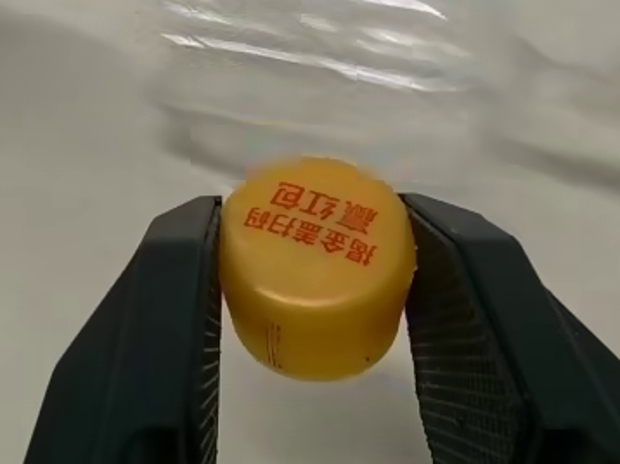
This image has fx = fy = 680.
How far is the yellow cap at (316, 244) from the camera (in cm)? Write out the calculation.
Actual size ~ 2.9 cm
Edges: (316, 158), (316, 380)
Apparent size = 380 - 158 = 222 px
Distance = focal length * actual size / apparent size = 680 * 2.9 / 222 = 8.9 cm
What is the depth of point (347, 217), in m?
0.086
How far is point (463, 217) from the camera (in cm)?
8.6
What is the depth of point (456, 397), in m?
0.075
